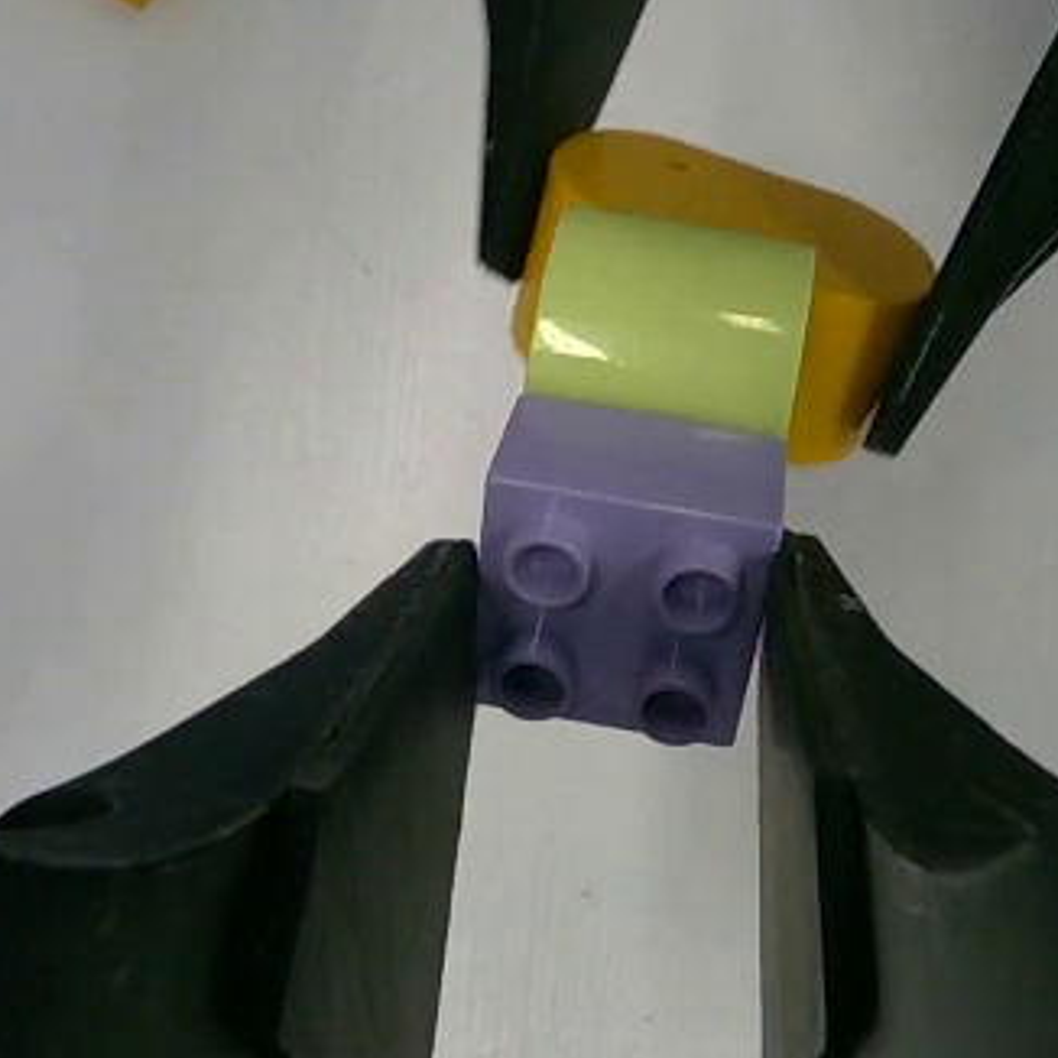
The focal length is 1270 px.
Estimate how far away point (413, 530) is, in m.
0.41
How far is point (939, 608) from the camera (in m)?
0.43
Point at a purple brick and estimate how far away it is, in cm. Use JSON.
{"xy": [627, 598], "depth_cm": 13.4}
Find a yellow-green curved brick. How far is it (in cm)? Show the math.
Pixel: (666, 322)
Opposite edges: (541, 293), (806, 344)
Span in the image = sqrt((806 - 541)**2 + (344 - 293)**2) = 270 px
Actual span ~ 3.1 cm
Depth = focal length * actual span / span in the image = 1270 * 3.1 / 270 = 14.6 cm
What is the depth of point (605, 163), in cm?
19.4
